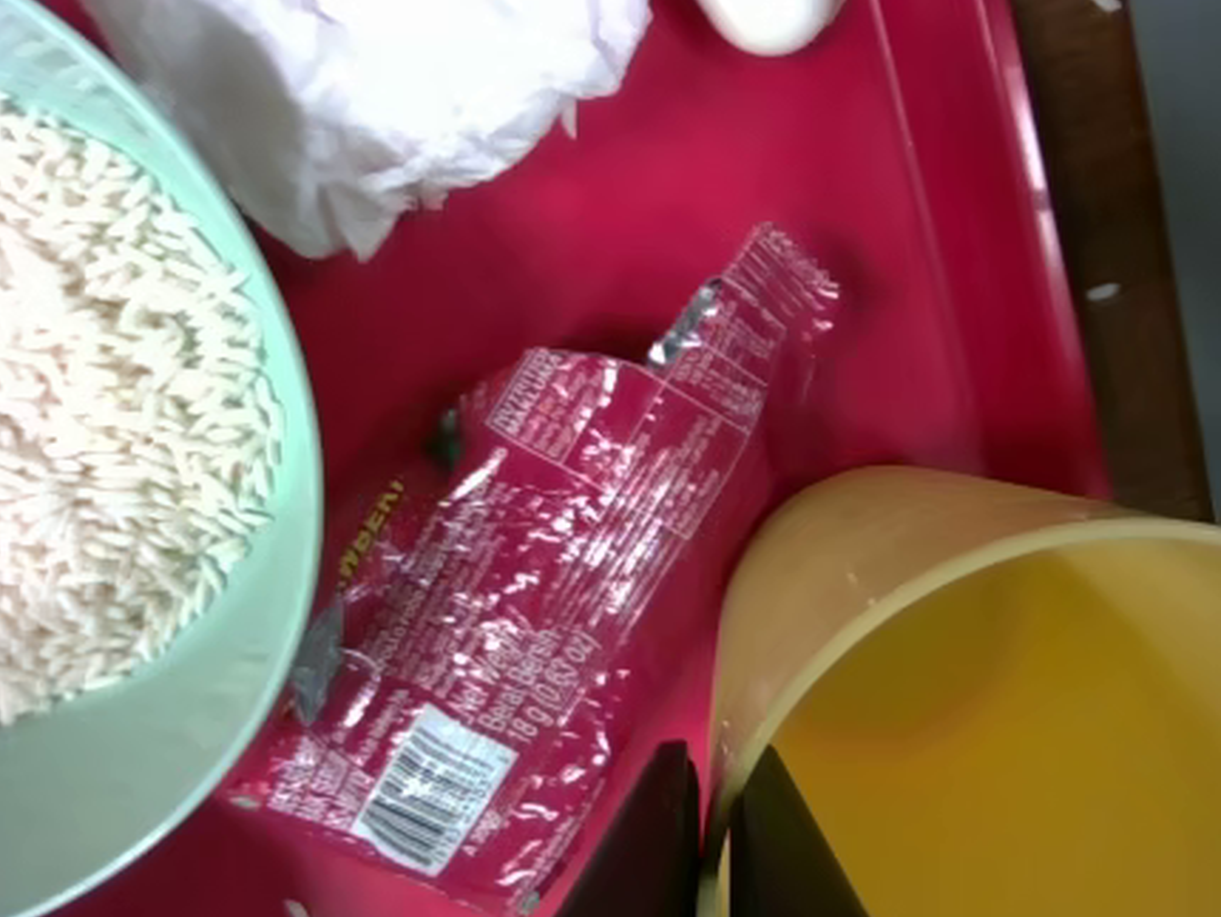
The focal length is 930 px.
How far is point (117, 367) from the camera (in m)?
0.13
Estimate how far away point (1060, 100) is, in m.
0.17
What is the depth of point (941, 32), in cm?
14.9
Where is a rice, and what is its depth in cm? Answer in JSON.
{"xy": [49, 407], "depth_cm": 13.1}
